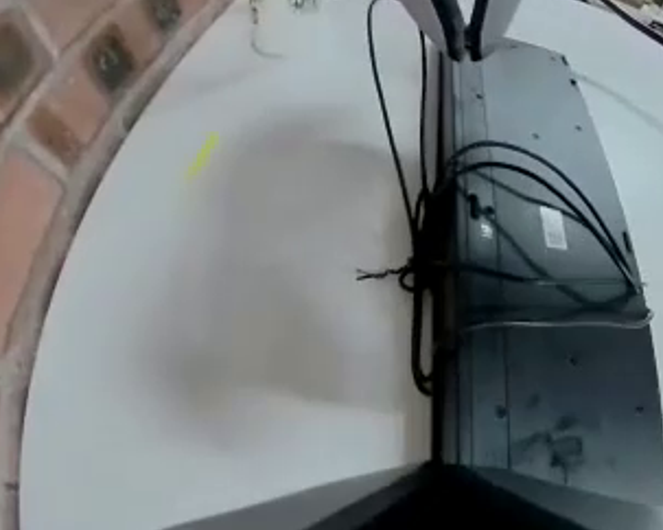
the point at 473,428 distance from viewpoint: 12 centimeters
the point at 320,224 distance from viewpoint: 20 centimeters
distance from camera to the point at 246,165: 22 centimeters
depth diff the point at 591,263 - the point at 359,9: -17 centimeters
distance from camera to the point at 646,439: 10 centimeters
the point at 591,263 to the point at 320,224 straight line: 15 centimeters
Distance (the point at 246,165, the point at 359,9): 23 centimeters
